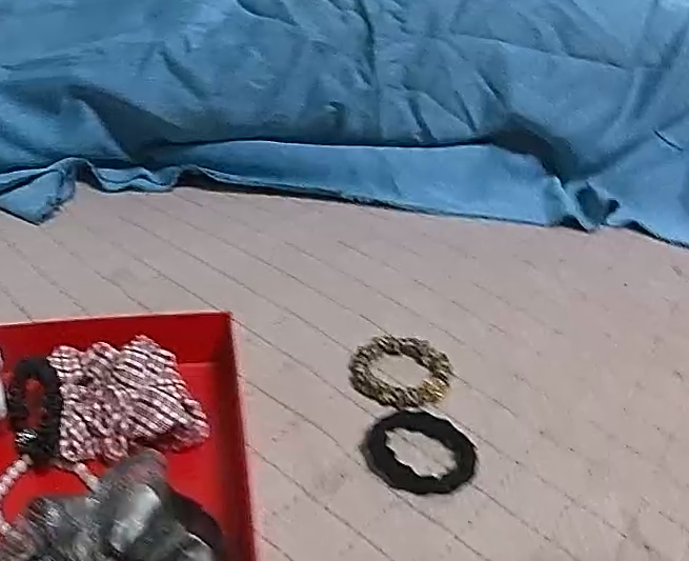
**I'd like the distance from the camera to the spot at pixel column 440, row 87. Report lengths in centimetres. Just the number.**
60.9

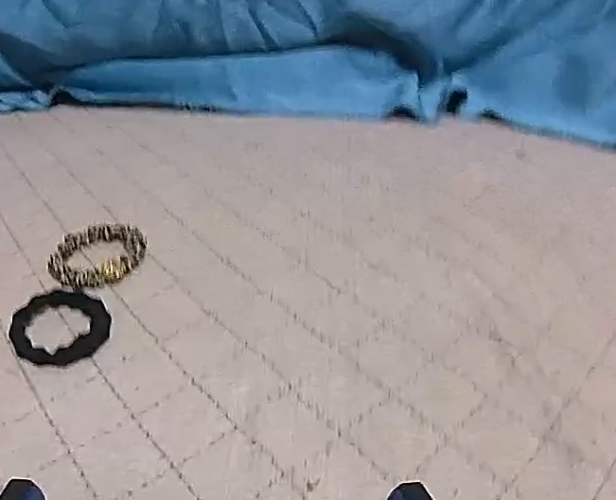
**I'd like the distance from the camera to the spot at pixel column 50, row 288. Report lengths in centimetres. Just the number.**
31.4

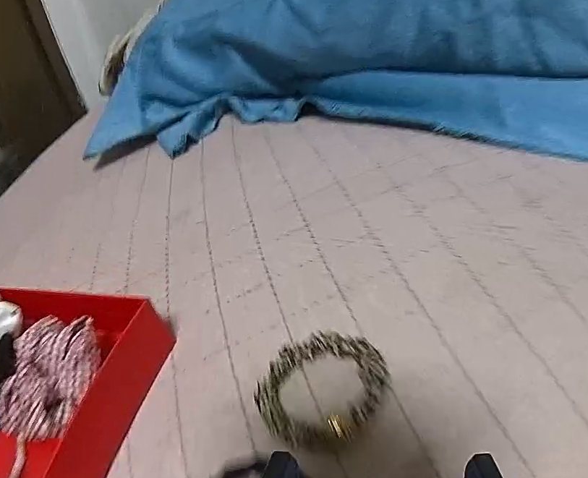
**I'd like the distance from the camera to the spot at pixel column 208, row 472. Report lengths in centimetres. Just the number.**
17.3

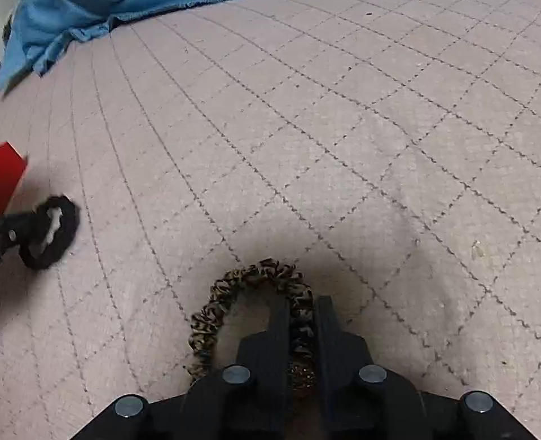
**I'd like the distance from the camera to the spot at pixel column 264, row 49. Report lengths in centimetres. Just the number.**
24.3

